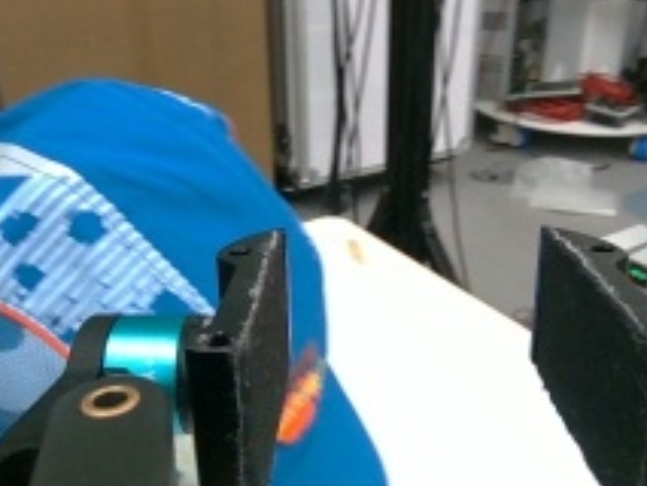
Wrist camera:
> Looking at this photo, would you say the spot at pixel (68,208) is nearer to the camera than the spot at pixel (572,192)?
yep
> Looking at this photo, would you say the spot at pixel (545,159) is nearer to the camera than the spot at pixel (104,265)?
nope
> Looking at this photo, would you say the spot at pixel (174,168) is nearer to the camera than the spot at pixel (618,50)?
yep
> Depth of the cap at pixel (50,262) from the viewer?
19.7 centimetres
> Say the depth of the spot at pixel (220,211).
22.6 centimetres
